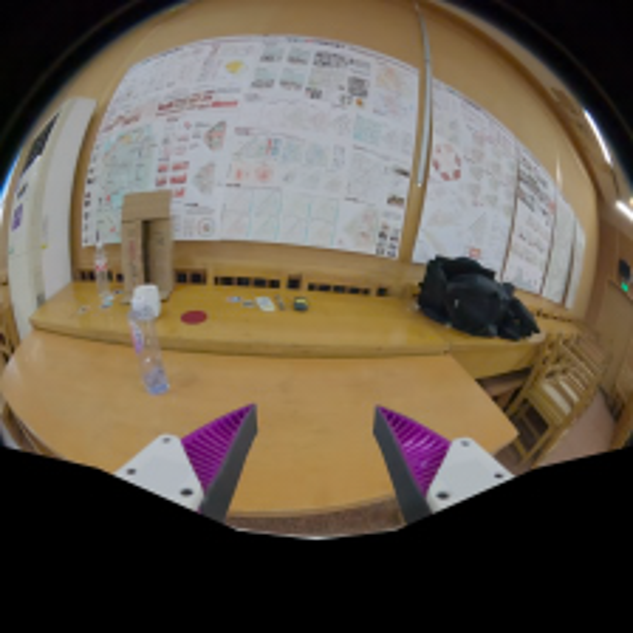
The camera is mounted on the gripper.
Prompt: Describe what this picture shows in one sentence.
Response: A gripper with two purple-lined fingers is held over a wooden table with a clear plastic bottle on it, in front of a wall covered in printed posters.

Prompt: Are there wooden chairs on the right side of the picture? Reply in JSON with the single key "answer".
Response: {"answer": "yes"}

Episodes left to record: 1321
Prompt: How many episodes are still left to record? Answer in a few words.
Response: 1321 episodes

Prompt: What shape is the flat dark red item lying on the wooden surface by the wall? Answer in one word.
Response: Round

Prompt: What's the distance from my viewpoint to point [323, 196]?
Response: 97.6 cm or so.

